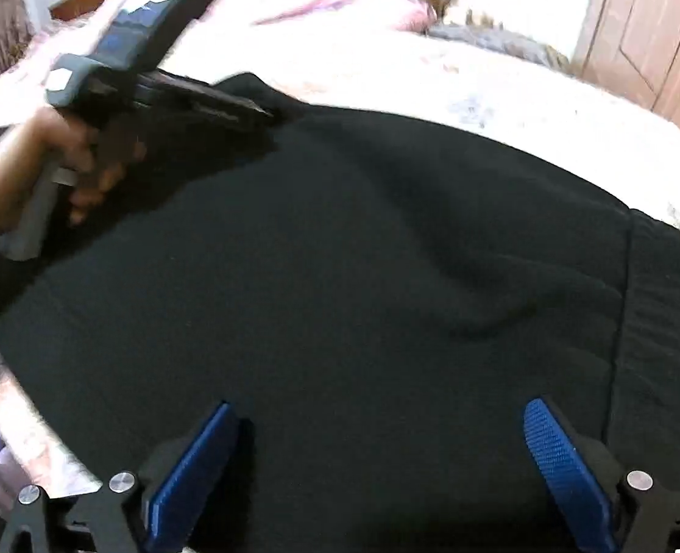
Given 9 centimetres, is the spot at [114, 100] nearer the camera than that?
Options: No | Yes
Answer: No
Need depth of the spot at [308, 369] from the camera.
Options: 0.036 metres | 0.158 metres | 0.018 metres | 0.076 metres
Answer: 0.158 metres
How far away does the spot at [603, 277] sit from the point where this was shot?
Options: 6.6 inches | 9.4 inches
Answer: 6.6 inches
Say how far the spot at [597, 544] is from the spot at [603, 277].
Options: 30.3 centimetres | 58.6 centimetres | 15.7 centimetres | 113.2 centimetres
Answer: 15.7 centimetres
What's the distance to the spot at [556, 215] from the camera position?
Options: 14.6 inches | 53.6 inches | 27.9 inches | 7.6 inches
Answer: 7.6 inches
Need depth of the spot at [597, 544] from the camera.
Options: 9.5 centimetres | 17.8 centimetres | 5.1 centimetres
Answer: 5.1 centimetres
